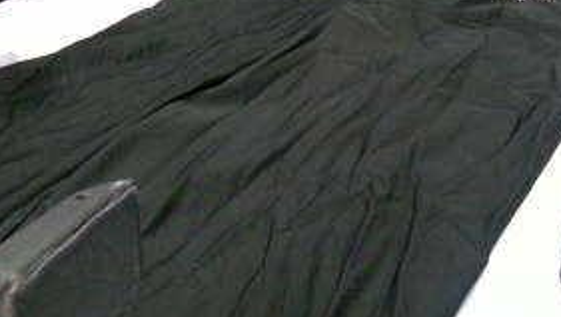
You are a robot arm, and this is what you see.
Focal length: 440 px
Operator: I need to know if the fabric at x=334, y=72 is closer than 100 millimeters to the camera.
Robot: no
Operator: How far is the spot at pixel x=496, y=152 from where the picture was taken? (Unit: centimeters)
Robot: Roughly 19.1 centimeters from the viewpoint.
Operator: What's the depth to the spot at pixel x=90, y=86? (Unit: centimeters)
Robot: The spot at pixel x=90, y=86 sits about 32.9 centimeters away.
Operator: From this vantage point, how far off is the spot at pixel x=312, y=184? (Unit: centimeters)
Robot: Depth: 20.4 centimeters.
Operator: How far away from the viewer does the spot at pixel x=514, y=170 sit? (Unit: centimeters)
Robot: Maybe 18.2 centimeters.
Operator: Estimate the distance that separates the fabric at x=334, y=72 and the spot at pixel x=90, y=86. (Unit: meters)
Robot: roughly 0.184 meters
